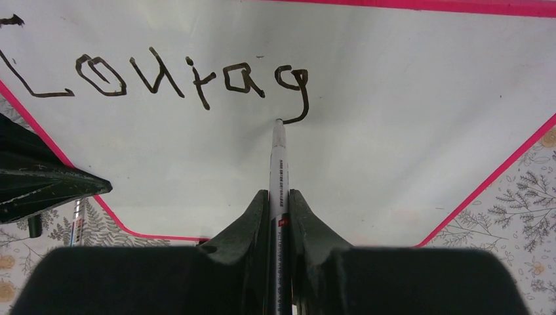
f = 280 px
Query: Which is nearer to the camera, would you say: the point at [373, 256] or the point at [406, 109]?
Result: The point at [373, 256]
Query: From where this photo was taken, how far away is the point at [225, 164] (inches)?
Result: Roughly 8.8 inches
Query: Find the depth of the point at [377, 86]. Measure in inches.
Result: Roughly 6.4 inches
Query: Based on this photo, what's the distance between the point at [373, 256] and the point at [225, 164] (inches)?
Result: Roughly 7.8 inches
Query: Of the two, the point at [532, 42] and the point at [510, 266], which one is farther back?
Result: The point at [510, 266]
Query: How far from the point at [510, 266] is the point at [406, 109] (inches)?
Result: Roughly 13.7 inches
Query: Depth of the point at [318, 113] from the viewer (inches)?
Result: Roughly 7.1 inches
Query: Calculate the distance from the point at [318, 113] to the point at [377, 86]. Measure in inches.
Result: Roughly 1.5 inches
